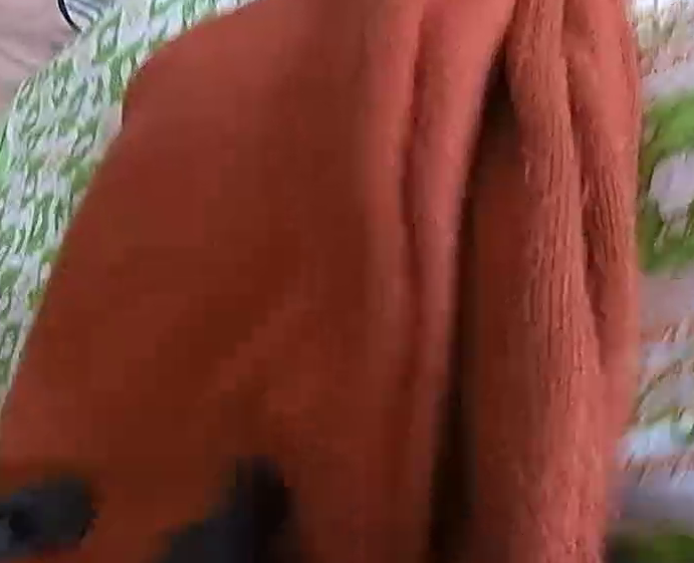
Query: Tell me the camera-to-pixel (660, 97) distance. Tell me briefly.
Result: Somewhere near 5.0 inches.
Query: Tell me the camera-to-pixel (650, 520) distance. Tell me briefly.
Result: 3.6 inches.
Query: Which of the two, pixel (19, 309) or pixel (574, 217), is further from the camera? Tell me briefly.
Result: Pixel (19, 309) is the farther one.
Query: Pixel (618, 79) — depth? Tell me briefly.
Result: Close to 4.5 inches.
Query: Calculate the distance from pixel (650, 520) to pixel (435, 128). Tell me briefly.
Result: The distance is about 3.1 inches.
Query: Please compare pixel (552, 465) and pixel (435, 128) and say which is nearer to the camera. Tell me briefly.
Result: Going with pixel (552, 465).
